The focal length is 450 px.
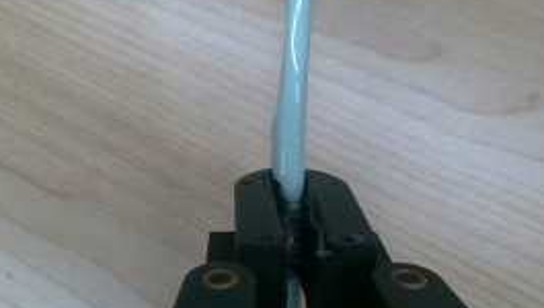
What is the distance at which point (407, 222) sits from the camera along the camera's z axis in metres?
0.141

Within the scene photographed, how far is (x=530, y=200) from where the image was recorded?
140mm

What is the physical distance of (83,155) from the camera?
0.144 meters

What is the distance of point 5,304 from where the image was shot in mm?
143

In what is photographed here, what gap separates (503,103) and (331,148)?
0.054 meters

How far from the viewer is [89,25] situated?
0.476 ft

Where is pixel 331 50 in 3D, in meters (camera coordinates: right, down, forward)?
(0.018, -0.032, 0.143)

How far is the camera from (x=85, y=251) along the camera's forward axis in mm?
143

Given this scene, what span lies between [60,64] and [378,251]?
0.394ft

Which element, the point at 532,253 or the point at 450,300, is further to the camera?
the point at 532,253

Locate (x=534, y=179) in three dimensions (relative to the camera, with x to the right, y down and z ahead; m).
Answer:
(0.081, 0.008, 0.140)

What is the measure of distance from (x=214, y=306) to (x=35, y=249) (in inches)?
4.26

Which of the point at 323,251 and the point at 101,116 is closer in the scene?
the point at 323,251

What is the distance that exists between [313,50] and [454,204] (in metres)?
0.065

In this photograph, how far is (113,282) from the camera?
0.467 feet

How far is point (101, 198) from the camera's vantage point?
14.3cm

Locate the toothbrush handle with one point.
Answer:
(290, 93)
